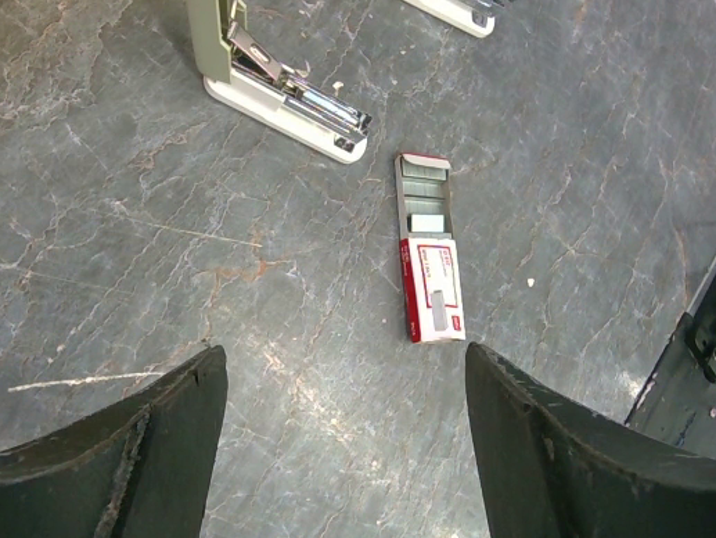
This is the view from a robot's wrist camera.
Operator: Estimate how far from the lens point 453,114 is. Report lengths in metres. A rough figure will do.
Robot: Approx. 0.41 m.
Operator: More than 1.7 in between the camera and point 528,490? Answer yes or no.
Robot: Yes.
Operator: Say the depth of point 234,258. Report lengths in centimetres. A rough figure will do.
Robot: Approx. 31 cm.
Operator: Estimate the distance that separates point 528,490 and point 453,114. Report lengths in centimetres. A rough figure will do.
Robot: Approx. 35 cm.
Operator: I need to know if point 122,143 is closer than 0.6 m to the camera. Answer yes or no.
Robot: Yes.
